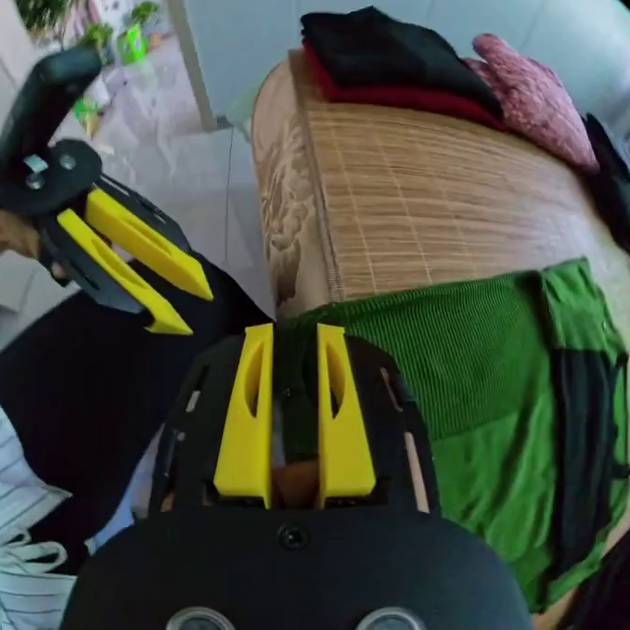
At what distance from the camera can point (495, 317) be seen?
0.300 m

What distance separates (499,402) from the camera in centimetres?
26.4

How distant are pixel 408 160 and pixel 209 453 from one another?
0.469 meters

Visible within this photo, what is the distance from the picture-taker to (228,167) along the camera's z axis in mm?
1186

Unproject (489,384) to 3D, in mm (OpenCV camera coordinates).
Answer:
(216, 80, 271)

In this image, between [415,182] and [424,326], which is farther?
[415,182]

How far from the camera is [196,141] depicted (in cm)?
126.8

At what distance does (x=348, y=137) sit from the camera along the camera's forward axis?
15.14 inches

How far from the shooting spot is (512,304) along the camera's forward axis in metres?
0.308

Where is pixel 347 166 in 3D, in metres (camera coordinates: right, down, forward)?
(0.050, -0.224, 0.359)

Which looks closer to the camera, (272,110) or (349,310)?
(349,310)

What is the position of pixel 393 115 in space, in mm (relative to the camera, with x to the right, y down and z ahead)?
(159, -399, 425)

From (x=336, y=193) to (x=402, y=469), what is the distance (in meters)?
0.348

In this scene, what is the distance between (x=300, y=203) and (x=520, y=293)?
350 mm

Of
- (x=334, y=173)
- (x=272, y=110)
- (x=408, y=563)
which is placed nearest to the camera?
(x=408, y=563)

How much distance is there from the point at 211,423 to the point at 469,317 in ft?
1.050

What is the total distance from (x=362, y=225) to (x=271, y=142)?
1.064ft

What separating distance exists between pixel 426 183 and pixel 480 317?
0.726 ft

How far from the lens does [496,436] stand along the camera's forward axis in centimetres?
25.1

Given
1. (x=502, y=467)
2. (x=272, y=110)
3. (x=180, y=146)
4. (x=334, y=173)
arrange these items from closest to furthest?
(x=502, y=467) → (x=334, y=173) → (x=272, y=110) → (x=180, y=146)

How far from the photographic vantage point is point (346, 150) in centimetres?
37.2

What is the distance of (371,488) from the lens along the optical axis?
56 millimetres
